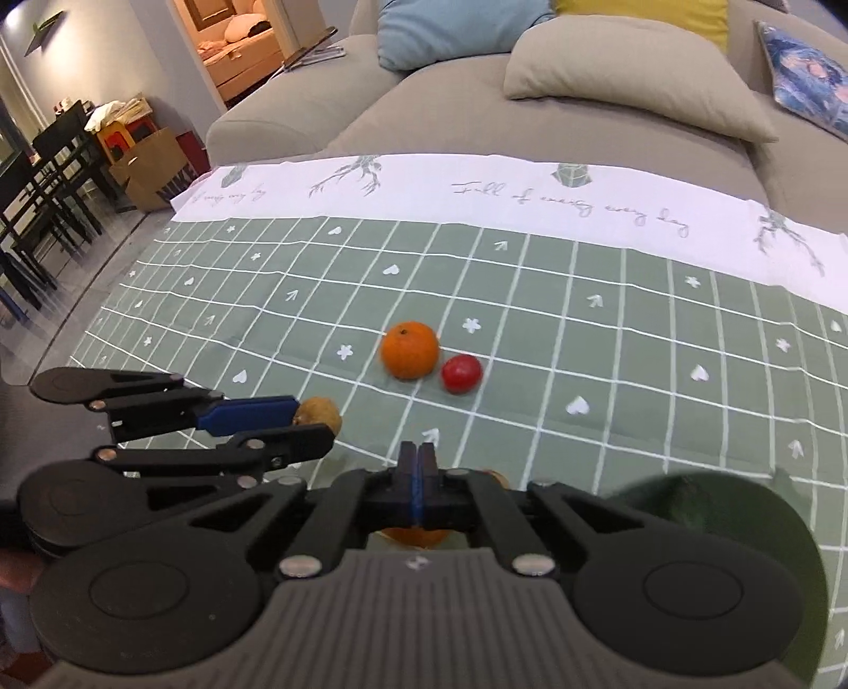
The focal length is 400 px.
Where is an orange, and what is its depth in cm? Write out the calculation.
Pixel: (411, 345)
Endpoints: (380, 350), (439, 350)
Span in pixels = 439 - 380 = 59 px
Physical span ≈ 4.4 cm
Distance = focal length * physical span / span in pixels = 400 * 4.4 / 59 = 29.8 cm
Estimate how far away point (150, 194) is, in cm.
151.8
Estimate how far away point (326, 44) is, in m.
0.75
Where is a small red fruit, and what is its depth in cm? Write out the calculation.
Pixel: (460, 371)
Endpoints: (443, 383), (480, 364)
Span in pixels = sqrt((480 - 443)^2 + (383 - 364)^2) = 42 px
Physical span ≈ 3.0 cm
Distance = focal length * physical span / span in pixels = 400 * 3.0 / 42 = 28.6 cm
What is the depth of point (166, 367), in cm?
38.0
